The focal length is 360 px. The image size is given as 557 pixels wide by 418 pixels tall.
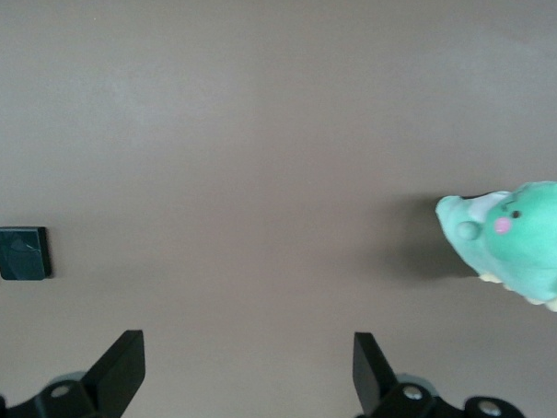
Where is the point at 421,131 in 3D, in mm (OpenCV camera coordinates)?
(197, -108, 493)

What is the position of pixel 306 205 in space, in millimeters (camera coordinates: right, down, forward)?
(40, -5, 521)

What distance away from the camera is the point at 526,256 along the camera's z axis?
0.350m

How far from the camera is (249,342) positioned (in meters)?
0.569

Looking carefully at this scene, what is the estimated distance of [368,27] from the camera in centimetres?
47.0

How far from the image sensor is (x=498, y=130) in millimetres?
488

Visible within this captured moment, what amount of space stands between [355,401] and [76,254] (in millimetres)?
508

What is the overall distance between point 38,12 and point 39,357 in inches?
21.18

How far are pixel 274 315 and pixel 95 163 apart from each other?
356 mm

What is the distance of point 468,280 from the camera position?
53.3 centimetres

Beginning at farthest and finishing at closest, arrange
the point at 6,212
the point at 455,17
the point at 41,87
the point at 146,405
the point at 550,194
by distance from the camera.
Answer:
the point at 146,405, the point at 6,212, the point at 41,87, the point at 455,17, the point at 550,194

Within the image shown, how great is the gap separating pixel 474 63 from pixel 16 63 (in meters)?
0.633

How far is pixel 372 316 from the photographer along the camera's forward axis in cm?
55.1

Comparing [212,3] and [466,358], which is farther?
[466,358]

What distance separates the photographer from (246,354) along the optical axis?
57.3 cm

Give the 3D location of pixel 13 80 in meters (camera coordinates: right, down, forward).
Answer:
(-0.380, -0.184, 0.504)

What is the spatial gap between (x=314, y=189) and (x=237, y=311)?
0.746 feet

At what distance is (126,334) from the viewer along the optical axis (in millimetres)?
142

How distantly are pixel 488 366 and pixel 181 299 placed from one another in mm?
496

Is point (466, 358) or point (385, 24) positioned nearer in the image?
point (385, 24)

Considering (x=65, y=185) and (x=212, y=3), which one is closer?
(x=212, y=3)

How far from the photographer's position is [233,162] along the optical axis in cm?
51.3

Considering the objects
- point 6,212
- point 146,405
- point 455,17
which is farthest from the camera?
point 146,405
